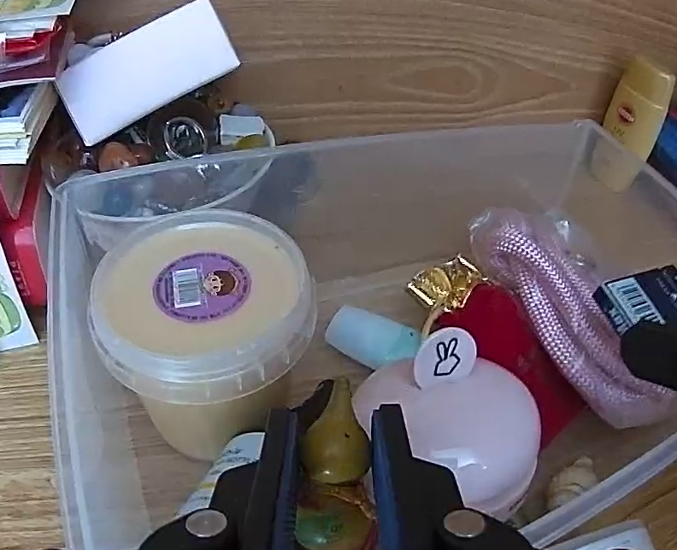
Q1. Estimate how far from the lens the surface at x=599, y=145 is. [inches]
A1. I'd say 9.5 inches.

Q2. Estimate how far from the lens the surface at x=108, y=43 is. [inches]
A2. I'd say 7.0 inches.

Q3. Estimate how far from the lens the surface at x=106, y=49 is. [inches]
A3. I'd say 7.0 inches.

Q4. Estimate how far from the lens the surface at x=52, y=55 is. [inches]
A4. I'd say 6.1 inches.

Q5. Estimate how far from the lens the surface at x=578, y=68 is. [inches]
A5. I'd say 12.8 inches.

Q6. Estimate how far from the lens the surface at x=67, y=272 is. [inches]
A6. I'd say 5.4 inches.

